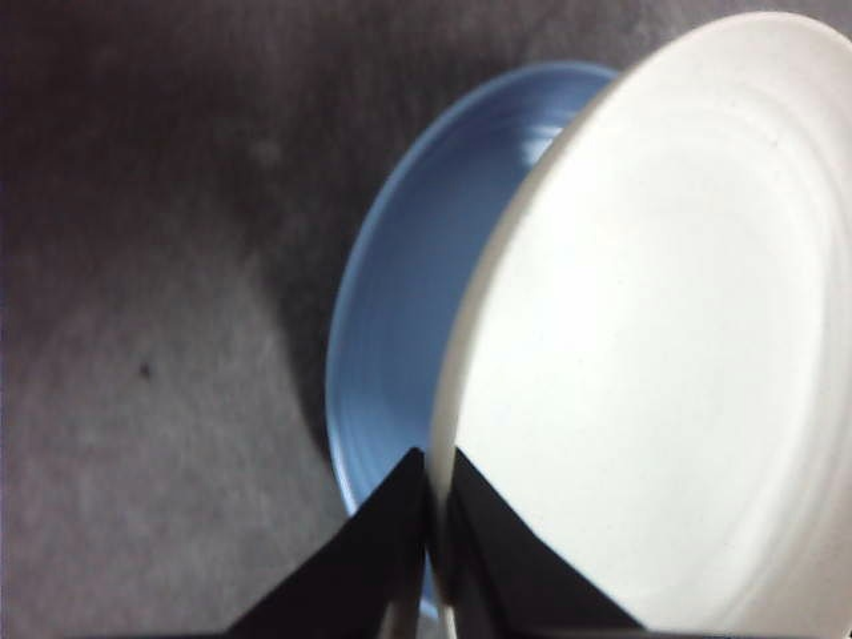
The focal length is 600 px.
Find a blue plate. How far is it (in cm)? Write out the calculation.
Pixel: (439, 205)
Edges: (331, 458), (530, 66)
Apparent size = √((530 - 331)² + (458 - 66)²) = 440 px
Physical size ≈ 13.5 cm
Depth = focal length × physical size / apparent size = 600 × 13.5 / 440 = 18.4 cm
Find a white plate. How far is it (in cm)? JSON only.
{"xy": [646, 382], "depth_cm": 17.2}
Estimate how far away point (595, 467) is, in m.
0.164
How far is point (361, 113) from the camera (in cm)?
19.1
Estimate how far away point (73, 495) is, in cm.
16.0
